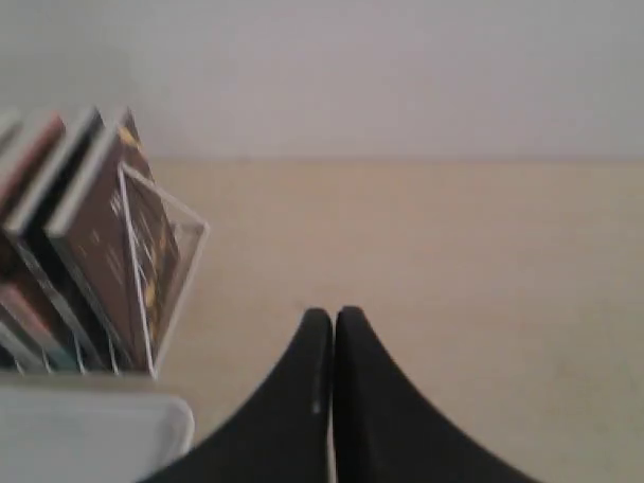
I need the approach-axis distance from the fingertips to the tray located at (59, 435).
9.6 inches.

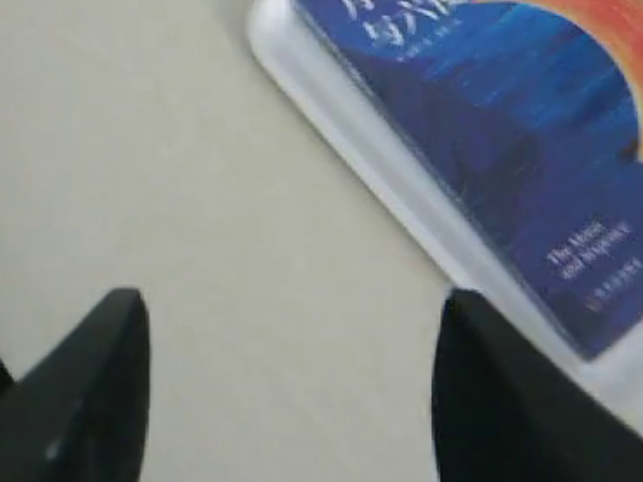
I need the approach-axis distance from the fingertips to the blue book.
10.4 inches.

